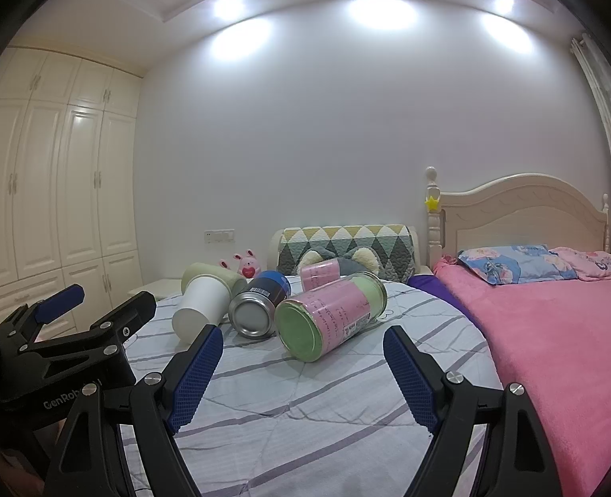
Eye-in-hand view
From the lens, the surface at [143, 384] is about 2.4 in away.
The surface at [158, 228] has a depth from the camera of 67.2 in.
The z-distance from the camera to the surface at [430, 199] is 43.8 in.
